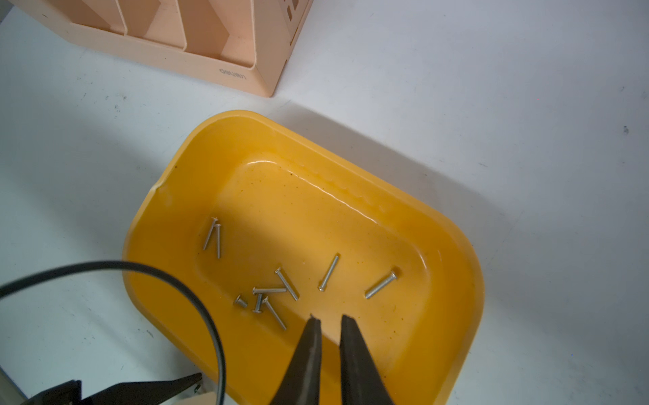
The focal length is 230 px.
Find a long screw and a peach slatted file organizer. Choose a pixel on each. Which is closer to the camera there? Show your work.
Long screw: at (390, 277), depth: about 20.2 cm
Peach slatted file organizer: at (226, 43), depth: about 27.8 cm
Depths: 20.2 < 27.8
Answer: long screw
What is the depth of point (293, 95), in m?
0.257
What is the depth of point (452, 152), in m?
0.223
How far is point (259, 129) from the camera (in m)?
0.193
